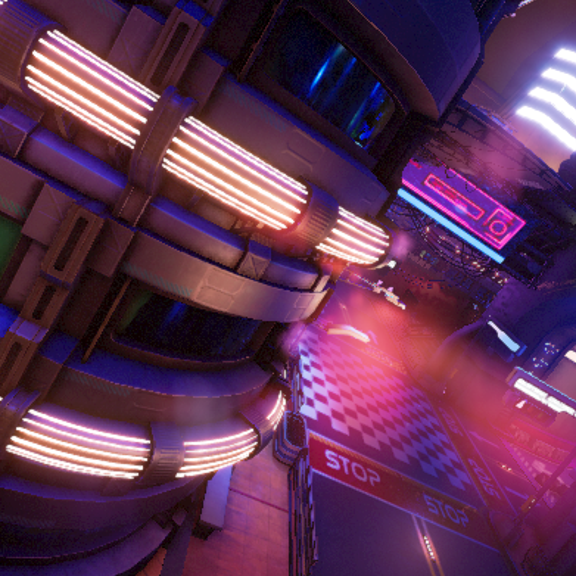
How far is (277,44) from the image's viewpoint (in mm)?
6875

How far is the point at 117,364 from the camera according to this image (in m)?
7.93

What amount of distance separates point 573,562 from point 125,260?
2156 cm

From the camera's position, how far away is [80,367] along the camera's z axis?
24.8 ft

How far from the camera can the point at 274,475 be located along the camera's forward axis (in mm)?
16677

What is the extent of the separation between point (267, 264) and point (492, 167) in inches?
390

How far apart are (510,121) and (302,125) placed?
5573 cm

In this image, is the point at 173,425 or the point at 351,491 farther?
the point at 351,491

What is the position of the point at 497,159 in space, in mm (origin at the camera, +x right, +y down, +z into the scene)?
(6092, -3717, 12903)

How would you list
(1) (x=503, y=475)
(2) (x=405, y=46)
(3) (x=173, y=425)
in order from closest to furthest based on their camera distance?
(2) (x=405, y=46) < (3) (x=173, y=425) < (1) (x=503, y=475)

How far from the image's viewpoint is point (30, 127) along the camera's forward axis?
6695 millimetres

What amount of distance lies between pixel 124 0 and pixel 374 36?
127 inches

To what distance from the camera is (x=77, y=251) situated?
661 cm

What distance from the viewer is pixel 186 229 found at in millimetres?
7158

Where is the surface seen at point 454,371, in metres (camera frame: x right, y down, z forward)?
(12.76, 6.40, 34.38)

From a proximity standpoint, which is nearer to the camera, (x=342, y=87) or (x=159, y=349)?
(x=342, y=87)

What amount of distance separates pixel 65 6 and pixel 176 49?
1.37m

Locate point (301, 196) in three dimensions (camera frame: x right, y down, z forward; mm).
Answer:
(222, -1255, 6519)

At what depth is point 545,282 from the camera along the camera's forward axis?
1284 inches

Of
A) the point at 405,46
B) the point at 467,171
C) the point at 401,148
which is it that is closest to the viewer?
the point at 405,46

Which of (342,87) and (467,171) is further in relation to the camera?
(467,171)

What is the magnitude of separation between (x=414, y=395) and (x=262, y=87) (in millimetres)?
29241

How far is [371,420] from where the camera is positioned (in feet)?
82.5
